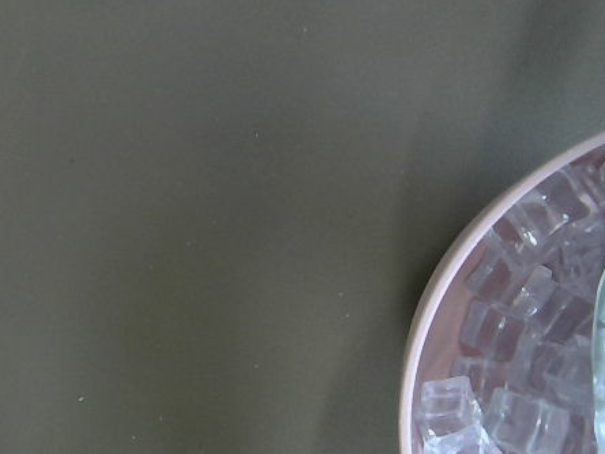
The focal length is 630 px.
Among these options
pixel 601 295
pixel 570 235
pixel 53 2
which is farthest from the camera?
pixel 53 2

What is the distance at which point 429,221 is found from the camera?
0.976 feet

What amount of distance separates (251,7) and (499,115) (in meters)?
0.122

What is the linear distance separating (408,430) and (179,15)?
8.00 inches

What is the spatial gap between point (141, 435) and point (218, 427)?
39mm

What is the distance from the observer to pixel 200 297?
0.976 feet

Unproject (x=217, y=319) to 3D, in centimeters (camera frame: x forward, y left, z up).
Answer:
(29.9, 4.1, -4.4)

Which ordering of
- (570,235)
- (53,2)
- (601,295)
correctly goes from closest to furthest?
(601,295)
(570,235)
(53,2)

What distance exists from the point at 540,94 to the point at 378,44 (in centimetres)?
7.6

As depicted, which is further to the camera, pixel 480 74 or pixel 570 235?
pixel 480 74

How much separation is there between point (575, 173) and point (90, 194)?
0.206m

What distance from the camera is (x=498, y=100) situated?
29.4 cm

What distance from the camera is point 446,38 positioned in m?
0.291

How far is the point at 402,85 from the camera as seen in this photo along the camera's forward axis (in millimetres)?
292

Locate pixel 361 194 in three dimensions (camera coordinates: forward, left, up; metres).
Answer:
(0.296, -0.027, 0.015)

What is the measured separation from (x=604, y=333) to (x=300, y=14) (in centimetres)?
18.1

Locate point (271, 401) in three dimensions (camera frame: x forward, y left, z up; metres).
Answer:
(0.302, 0.015, -0.084)

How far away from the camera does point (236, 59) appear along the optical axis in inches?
11.40

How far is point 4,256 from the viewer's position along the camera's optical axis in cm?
29.4

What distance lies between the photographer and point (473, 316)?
28.1 centimetres

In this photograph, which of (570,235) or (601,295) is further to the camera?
(570,235)

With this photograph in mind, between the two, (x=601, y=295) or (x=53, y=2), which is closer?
(x=601, y=295)

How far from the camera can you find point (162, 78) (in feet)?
0.950
